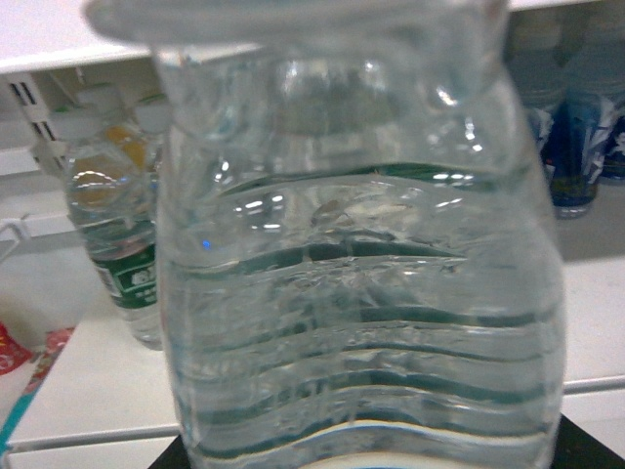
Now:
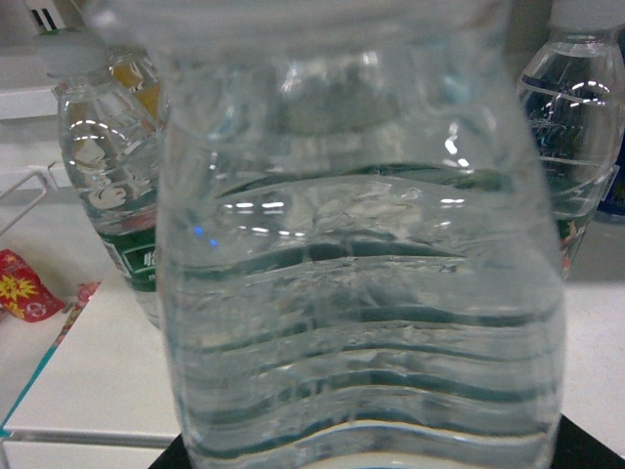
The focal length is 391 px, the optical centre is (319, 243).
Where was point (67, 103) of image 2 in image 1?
[72, 159]
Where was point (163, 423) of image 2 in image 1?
[155, 418]
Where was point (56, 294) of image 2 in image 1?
[23, 344]
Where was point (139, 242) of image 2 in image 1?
[127, 266]
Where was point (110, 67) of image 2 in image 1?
[104, 131]
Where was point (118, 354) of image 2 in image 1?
[108, 370]
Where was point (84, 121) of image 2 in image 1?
[85, 172]
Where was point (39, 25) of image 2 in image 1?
[17, 96]
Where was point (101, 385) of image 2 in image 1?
[95, 397]
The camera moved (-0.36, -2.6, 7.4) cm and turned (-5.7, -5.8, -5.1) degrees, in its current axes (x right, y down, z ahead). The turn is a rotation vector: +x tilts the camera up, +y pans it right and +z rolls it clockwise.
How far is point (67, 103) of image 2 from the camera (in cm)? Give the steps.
Same point in image 1: (72, 159)
Lens distortion: small
With the camera's turn undone = (72, 159) rotated by (5.7, 5.8, 5.1) degrees = (128, 104)
Shift in x = 128 - 67 = 61 px
Pixels from centre = 128 - 319 = -191 px
Depth = (focal length · move right - pixels from centre · move ahead) / shift = (391 · (-0.36) - (-191) · 7.4) / 61 = (-140.76 - (-1413.4)) / 61 = 1272.64 / 61 = 20.9 cm
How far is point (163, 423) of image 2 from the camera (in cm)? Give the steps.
Same point in image 1: (155, 418)
Lens distortion: small
With the camera's turn undone = (155, 418) rotated by (5.7, 5.8, 5.1) degrees = (193, 356)
Shift in y = 356 - 423 = -67 px
Pixels from centre = 356 - 243 = 113 px
Depth = (focal length · move down - pixels from centre · move ahead) / shift = (391 · (-2.6) - 113 · 7.4) / (-67) = (-1016.6 - 836.2) / (-67) = -1852.8 / (-67) = 27.7 cm
